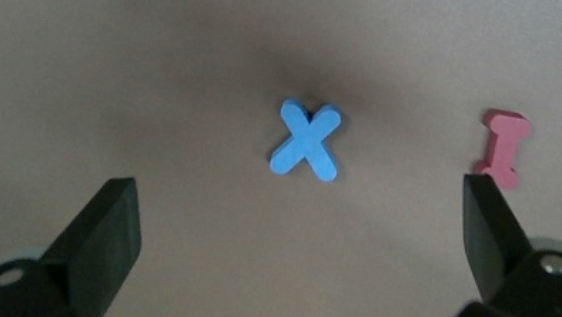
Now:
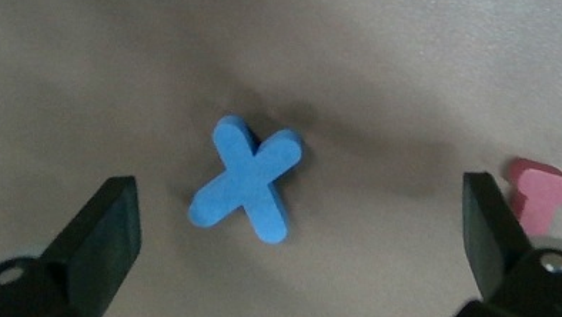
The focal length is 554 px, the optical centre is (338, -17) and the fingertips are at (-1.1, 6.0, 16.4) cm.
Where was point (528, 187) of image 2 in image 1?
[498, 128]
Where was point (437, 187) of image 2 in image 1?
[437, 135]
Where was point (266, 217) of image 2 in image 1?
[322, 164]
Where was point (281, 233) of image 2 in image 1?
[333, 174]
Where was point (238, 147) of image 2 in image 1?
[298, 119]
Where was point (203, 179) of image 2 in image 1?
[277, 142]
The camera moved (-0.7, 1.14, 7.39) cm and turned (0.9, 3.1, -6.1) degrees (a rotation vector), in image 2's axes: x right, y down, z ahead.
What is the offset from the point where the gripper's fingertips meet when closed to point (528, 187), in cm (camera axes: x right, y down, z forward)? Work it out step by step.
Match in image 1: (498, 128)
Lens distortion: small
Corrected for the turn = (498, 128) rotated by (-0.9, -3.1, 6.1) degrees = (450, 150)
Parallax in x = 450 - 528 = -78 px
Pixels from centre = 450 - 338 = 112 px
Depth = (focal length * move right - pixels from centre * move ahead) / parallax = (554 * (-0.7) - 112 * 7.39) / (-78) = (-387.8 - 827.68) / (-78) = -1215.48 / (-78) = 15.6 cm
Right of the camera = (x - centre x) * depth / focal length = (528 - 338) * 15.6 / 554 = 5.4 cm
Down from the camera = (y - centre y) * depth / focal length = (187 - (-17)) * 15.6 / 554 = 5.7 cm
Offset = (right, down, depth) - fingertips = (5.4, 5.7, 15.6) - (-1.1, 6.0, 16.4) = (6.5, -0.3, -0.8) cm
Between the fingers? no
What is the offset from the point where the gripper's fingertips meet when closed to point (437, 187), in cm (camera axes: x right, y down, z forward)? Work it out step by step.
Match in image 1: (437, 135)
Lens distortion: small
Corrected for the turn = (437, 135) rotated by (-0.9, -3.1, 6.1) degrees = (390, 151)
Parallax in x = 390 - 437 = -47 px
Pixels from centre = 390 - 338 = 52 px
Depth = (focal length * move right - pixels from centre * move ahead) / parallax = (554 * (-0.7) - 52 * 7.39) / (-47) = (-387.8 - 384.28) / (-47) = -772.08 / (-47) = 16.4 cm
Right of the camera = (x - centre x) * depth / focal length = (437 - 338) * 16.4 / 554 = 2.9 cm
Down from the camera = (y - centre y) * depth / focal length = (187 - (-17)) * 16.4 / 554 = 6.0 cm
Offset = (right, down, depth) - fingertips = (2.9, 6.0, 16.4) - (-1.1, 6.0, 16.4) = (4.0, 0.0, 0.0) cm
Between the fingers? maybe
